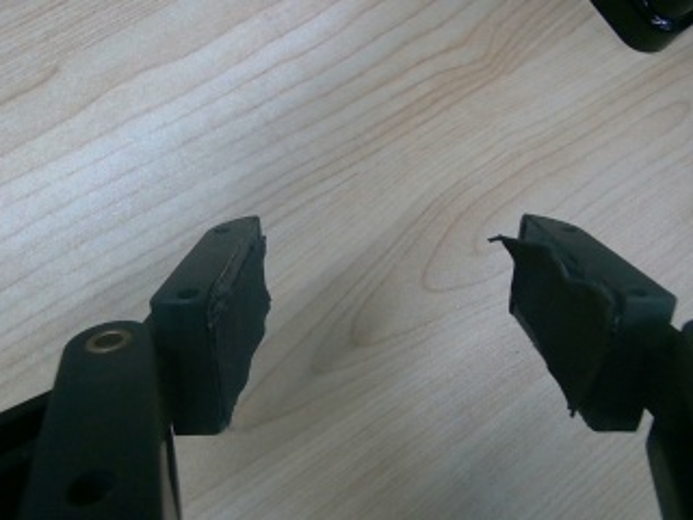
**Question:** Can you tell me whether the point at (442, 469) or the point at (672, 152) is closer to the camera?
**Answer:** point at (442, 469)

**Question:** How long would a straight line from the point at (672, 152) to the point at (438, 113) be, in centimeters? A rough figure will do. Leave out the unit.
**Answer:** 9

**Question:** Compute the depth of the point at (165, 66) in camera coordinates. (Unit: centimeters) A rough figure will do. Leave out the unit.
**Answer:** 16

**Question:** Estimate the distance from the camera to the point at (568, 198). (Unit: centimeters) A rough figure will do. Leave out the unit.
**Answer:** 17

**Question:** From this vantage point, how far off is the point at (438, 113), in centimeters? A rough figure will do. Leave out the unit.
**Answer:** 17

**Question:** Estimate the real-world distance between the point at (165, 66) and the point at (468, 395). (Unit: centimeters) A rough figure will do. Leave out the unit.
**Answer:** 15

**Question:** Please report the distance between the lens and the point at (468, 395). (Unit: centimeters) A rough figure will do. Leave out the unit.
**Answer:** 15

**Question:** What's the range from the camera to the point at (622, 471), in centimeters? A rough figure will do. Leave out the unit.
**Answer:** 15

